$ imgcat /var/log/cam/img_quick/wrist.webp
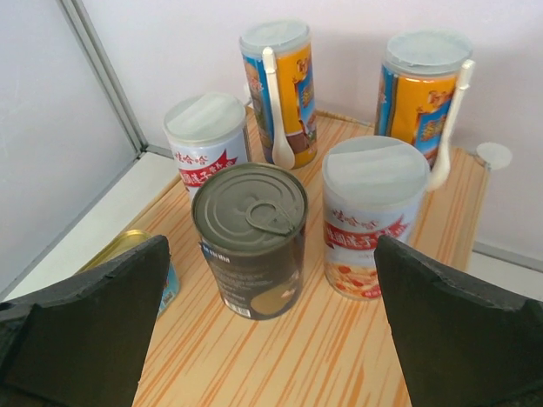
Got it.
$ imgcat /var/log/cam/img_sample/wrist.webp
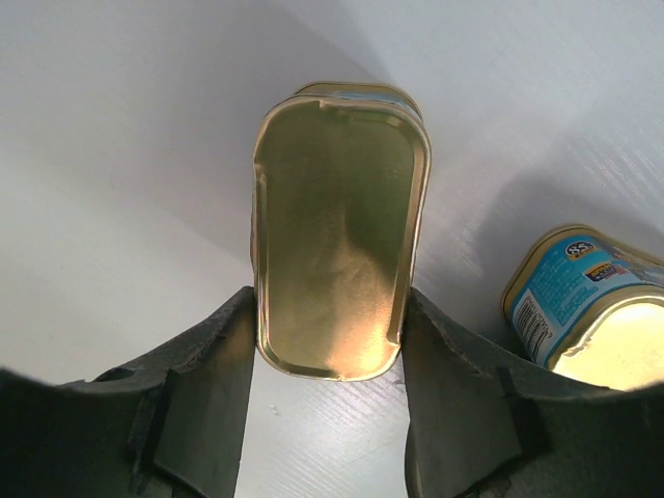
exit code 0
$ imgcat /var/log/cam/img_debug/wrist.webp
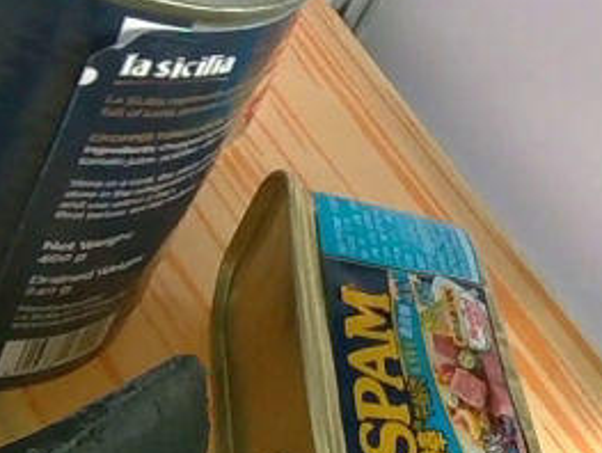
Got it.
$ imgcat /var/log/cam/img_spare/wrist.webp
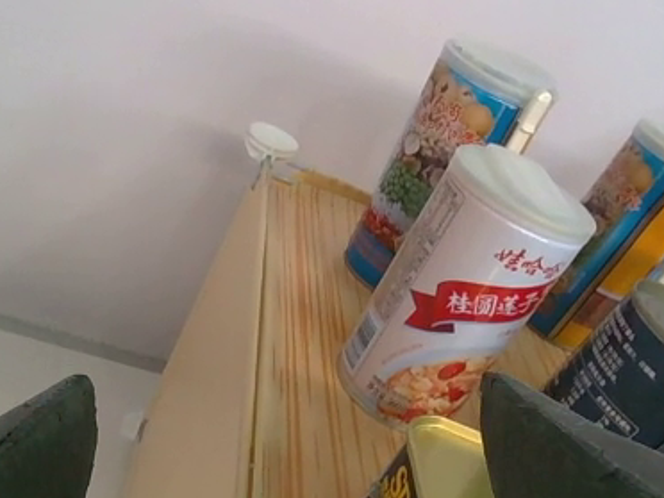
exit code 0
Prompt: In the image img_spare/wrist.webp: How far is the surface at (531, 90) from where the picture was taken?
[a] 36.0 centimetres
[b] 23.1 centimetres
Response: [a] 36.0 centimetres

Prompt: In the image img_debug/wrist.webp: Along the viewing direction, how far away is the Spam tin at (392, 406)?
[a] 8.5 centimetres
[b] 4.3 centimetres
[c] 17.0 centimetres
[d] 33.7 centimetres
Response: [c] 17.0 centimetres

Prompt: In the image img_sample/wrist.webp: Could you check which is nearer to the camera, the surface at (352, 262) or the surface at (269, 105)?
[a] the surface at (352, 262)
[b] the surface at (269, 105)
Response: [a] the surface at (352, 262)

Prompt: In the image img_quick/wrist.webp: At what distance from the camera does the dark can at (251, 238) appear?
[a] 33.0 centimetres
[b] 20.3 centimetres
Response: [b] 20.3 centimetres

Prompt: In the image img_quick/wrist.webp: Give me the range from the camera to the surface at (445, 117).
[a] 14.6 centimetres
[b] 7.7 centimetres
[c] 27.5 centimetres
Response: [c] 27.5 centimetres

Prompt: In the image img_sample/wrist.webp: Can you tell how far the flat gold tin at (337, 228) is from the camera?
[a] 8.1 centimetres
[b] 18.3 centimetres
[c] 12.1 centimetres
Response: [c] 12.1 centimetres

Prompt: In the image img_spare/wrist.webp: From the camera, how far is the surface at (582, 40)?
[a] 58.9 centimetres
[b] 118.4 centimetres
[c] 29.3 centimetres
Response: [a] 58.9 centimetres

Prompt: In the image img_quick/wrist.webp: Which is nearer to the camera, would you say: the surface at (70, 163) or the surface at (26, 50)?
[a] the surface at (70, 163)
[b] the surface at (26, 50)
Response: [b] the surface at (26, 50)

